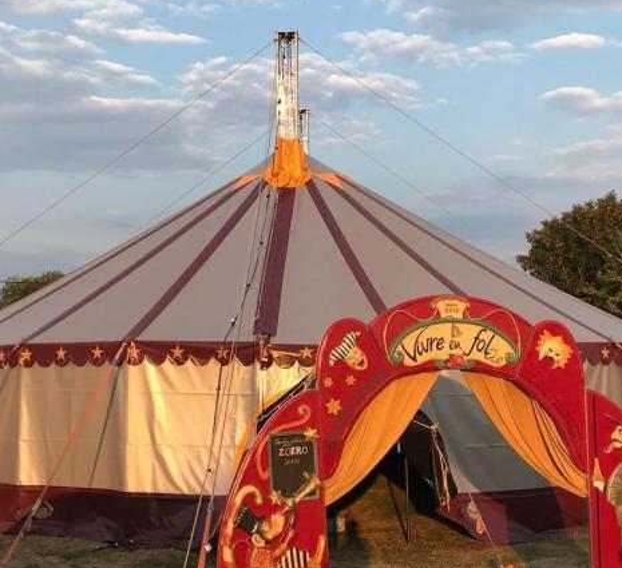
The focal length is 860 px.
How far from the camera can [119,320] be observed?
9.57m

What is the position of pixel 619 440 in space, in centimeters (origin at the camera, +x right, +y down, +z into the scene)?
(215, 109, 592)

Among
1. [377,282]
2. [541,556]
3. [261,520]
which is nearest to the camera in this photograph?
[261,520]

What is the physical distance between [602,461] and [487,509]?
3.20 metres

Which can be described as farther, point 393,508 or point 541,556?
point 393,508

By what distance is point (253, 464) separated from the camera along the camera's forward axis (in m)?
5.42

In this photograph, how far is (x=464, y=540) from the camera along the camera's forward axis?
910 cm

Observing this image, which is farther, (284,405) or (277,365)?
(277,365)

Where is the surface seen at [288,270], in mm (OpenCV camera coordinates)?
(-266, -153, 10026)

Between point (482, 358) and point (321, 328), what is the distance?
132 inches

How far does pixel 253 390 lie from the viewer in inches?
344

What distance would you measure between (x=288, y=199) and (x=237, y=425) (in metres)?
3.95

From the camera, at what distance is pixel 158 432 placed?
8880mm

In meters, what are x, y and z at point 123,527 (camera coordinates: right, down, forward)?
(-1.95, 2.54, 8.80)

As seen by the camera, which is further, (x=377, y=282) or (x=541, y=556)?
(x=377, y=282)

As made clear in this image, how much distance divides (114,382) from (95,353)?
37 centimetres

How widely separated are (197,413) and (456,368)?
3832 mm

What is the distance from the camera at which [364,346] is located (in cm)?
567

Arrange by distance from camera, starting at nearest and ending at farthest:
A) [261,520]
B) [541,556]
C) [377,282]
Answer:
[261,520]
[541,556]
[377,282]

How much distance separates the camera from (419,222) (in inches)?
494

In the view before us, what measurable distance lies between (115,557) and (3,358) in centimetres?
273

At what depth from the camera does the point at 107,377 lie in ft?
28.6

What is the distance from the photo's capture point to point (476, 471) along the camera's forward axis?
29.3ft
